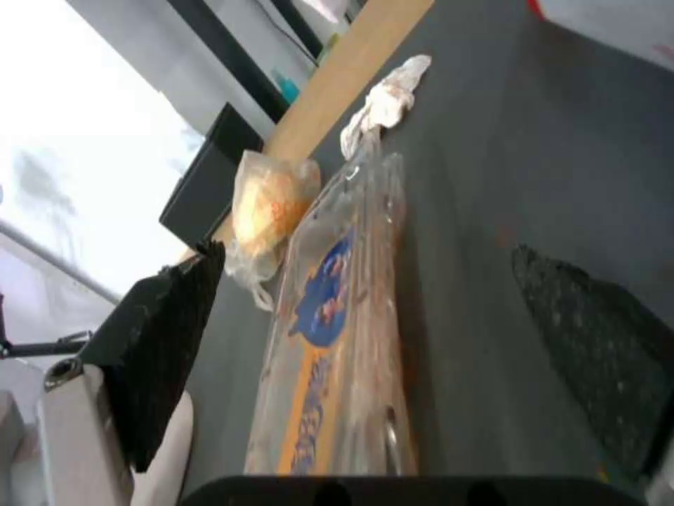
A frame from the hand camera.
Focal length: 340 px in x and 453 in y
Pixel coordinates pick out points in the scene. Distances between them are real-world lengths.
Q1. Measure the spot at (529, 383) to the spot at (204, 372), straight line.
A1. 0.358 metres

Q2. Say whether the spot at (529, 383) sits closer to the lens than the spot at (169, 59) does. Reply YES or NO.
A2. YES

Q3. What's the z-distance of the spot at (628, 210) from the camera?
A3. 0.134 metres

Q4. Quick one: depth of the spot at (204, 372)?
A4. 0.399 metres

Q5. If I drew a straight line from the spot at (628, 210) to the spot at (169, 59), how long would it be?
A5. 0.877 metres

